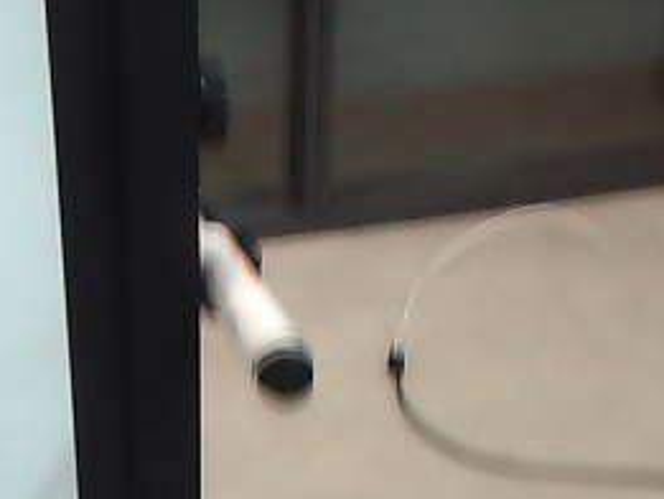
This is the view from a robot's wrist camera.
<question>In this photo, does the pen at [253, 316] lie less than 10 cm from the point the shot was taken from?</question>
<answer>No.</answer>
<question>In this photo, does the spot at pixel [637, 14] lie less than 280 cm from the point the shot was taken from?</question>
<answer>Yes.</answer>
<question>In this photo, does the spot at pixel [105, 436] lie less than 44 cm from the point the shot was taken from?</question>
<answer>Yes.</answer>
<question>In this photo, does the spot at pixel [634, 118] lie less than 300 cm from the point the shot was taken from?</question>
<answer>Yes.</answer>
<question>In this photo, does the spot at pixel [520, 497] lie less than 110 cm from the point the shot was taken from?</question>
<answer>No.</answer>
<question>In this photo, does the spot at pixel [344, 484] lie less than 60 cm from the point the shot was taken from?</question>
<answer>No.</answer>
